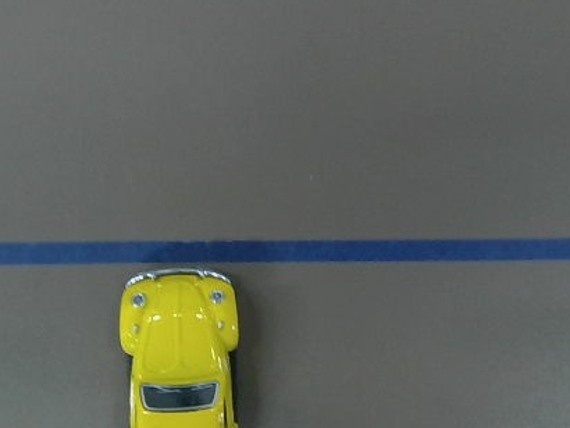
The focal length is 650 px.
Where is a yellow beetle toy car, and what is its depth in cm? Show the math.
Position in the image: (180, 325)
Edges: (131, 364), (230, 364)
Span in the image = 230 - 131 = 99 px
Real span ≈ 4.0 cm
Depth = focal length × real span / span in the image = 650 × 4.0 / 99 = 26.3 cm
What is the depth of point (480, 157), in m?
0.276
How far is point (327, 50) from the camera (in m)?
0.263
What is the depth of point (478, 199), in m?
0.280
